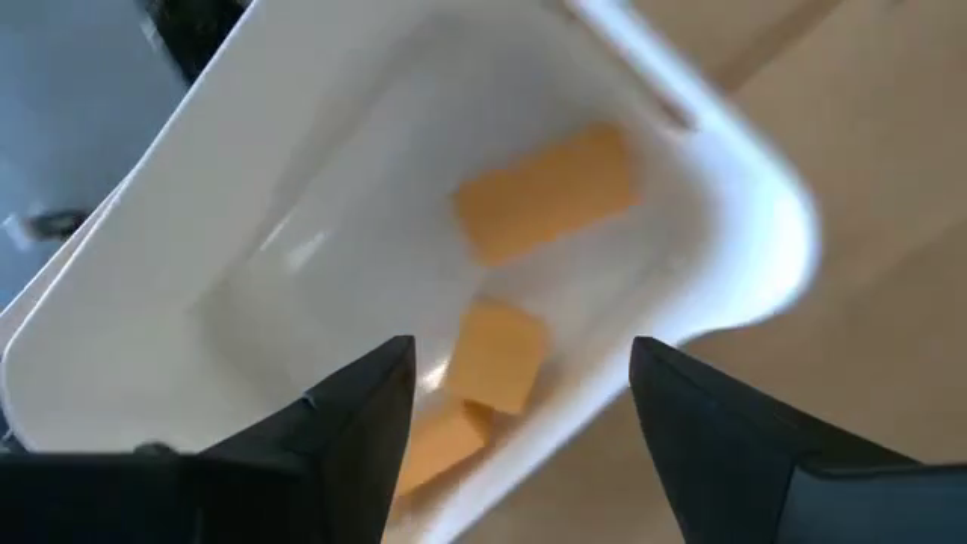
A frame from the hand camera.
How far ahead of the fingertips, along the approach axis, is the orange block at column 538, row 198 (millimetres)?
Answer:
80
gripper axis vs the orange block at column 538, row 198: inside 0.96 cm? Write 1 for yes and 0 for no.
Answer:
0
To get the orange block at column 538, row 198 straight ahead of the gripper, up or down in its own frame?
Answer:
up
